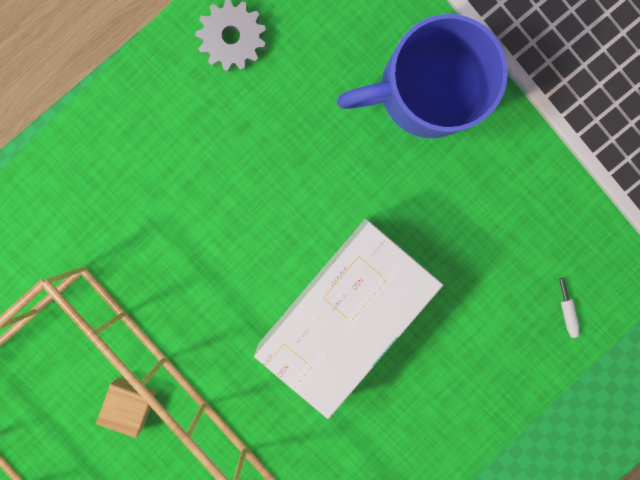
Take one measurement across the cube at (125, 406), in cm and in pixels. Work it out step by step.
True size ≈ 3.3 cm
Edge pixels: (105, 399), (147, 414)
Size in the image = sqrt((147 - 105)^2 + (414 - 399)^2) = 45 px
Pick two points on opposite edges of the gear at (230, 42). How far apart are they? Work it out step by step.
True size ≈ 4.8 cm
Edge pixels: (228, 72), (233, 7)
Size in the image = sqrt((233 - 228)^2 + (72 - 7)^2) = 65 px
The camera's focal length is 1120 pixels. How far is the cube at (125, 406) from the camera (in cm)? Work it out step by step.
Distance from the camera = focal length * true size / size in the image = 1120 * 3.3 / 45 = 82.1 cm
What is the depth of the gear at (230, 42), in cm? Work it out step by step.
Distance from the camera = focal length * true size / size in the image = 1120 * 4.8 / 65 = 82.7 cm
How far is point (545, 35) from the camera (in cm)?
84.2
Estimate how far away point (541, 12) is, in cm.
84.4
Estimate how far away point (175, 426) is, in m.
0.748
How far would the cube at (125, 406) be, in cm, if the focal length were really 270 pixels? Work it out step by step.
Distance from the camera = focal length * true size / size in the image = 270 * 3.3 / 45 = 19.8 cm
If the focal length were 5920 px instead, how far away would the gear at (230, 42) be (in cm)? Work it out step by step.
Distance from the camera = focal length * true size / size in the image = 5920 * 4.8 / 65 = 437.2 cm
